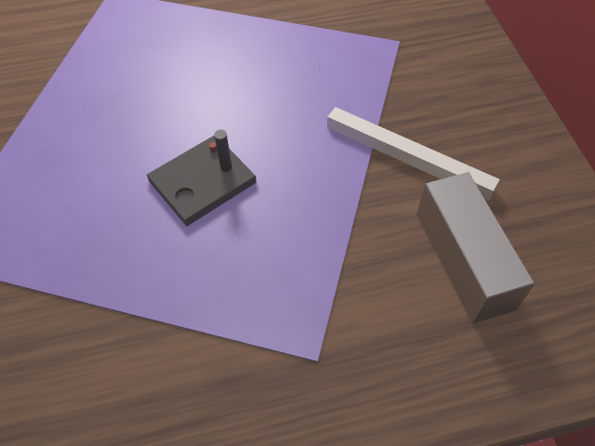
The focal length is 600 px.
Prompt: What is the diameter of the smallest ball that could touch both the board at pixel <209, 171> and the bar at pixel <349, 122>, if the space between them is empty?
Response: 3.3 inches

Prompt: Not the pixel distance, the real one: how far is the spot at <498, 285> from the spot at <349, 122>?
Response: 7.7 inches

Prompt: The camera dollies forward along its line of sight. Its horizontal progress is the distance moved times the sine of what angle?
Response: 33°

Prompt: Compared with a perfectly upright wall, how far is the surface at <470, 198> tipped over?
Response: 90°

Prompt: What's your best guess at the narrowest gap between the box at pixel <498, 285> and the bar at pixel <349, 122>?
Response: 0.6 inches

